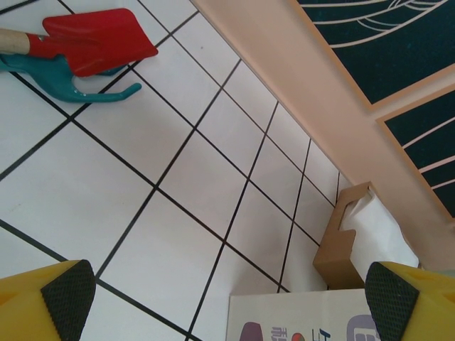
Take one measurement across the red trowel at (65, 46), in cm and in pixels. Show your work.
Real size ~ 12.1 cm
Edge pixels: (17, 53), (146, 36)
Size in pixels = sqrt((146 - 17)**2 + (53 - 36)**2) = 130 px
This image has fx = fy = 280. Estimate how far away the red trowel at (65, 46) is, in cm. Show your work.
Distance = focal length * real size / size in pixels = 280 * 12.1 / 130 = 26.1 cm
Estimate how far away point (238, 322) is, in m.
0.274
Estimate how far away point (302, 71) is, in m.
0.498
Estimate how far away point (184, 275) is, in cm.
27.2
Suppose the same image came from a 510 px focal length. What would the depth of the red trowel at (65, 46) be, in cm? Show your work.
Distance = focal length * real size / size in pixels = 510 * 12.1 / 130 = 47.5 cm
